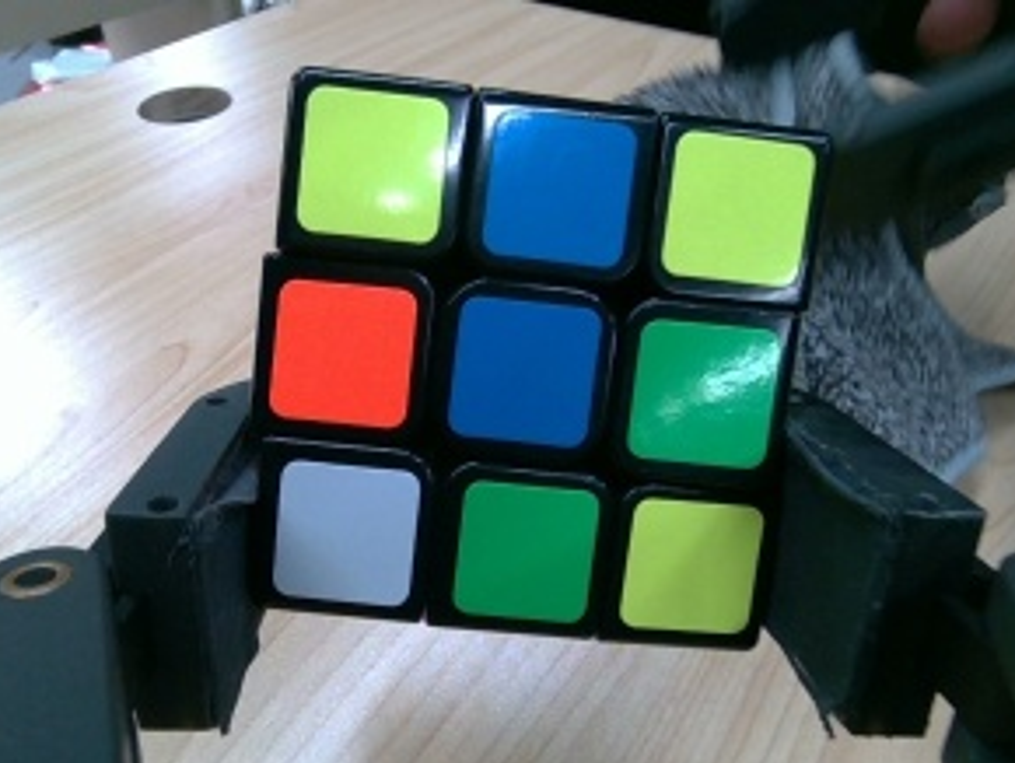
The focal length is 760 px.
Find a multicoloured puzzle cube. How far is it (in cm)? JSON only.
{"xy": [540, 267], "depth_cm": 8.4}
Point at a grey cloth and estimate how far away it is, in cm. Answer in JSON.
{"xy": [890, 358], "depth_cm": 21.7}
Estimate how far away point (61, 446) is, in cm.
22.1
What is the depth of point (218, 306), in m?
0.27
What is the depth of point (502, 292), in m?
0.08
